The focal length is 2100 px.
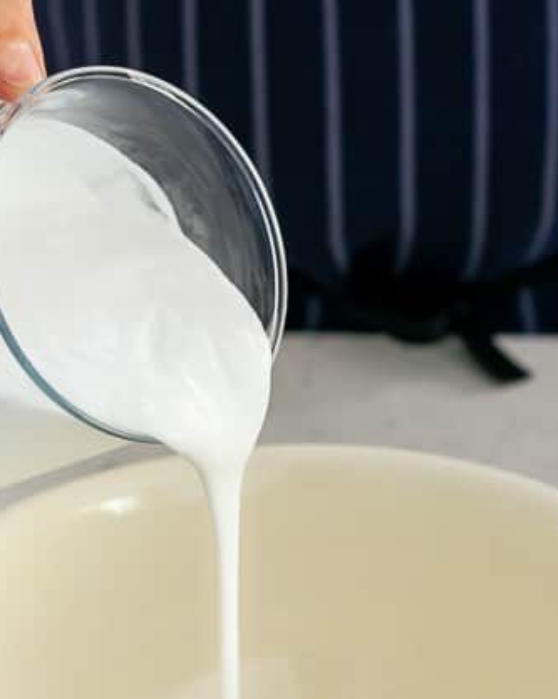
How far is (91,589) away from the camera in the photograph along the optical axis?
82 cm

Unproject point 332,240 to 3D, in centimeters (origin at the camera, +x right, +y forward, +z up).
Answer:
(3, 133, 7)

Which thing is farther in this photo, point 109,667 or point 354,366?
point 354,366

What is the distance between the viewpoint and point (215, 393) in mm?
769

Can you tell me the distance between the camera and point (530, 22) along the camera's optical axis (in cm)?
127

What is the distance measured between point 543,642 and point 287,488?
0.12 meters

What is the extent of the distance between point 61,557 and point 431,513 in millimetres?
147

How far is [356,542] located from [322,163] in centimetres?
51

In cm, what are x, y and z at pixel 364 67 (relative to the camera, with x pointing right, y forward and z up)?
(5, 128, 17)

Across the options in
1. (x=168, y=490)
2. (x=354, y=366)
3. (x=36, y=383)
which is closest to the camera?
(x=36, y=383)

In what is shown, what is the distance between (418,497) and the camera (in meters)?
0.83

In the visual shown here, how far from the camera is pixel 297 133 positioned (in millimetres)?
1308

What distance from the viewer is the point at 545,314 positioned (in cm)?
139

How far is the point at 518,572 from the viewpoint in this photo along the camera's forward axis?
32.0 inches

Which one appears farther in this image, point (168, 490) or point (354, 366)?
point (354, 366)

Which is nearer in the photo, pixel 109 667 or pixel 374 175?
pixel 109 667

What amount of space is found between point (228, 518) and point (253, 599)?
0.09m

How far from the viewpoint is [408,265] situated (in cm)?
134

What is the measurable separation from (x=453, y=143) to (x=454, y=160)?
0.01 meters

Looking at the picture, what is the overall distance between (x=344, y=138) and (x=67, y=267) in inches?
23.3

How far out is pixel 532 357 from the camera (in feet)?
3.95

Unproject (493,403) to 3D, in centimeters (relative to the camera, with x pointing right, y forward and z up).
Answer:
(12, 115, -3)

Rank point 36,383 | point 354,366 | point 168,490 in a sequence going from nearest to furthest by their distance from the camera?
1. point 36,383
2. point 168,490
3. point 354,366
